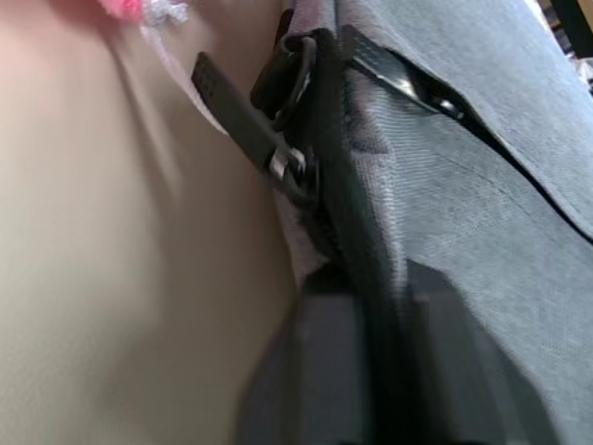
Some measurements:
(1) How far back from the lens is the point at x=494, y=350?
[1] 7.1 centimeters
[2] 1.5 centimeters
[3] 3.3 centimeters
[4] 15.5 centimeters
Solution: [1]
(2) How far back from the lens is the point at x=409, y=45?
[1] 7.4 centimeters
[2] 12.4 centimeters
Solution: [2]
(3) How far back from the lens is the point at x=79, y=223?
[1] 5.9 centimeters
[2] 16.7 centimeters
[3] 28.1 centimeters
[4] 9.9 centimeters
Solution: [4]
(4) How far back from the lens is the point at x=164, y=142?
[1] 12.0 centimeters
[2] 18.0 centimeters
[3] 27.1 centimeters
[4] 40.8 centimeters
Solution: [1]
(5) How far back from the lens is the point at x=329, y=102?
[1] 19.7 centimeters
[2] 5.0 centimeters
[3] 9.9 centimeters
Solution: [3]
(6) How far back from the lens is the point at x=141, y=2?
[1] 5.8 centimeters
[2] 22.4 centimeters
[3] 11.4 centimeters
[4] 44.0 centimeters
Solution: [3]
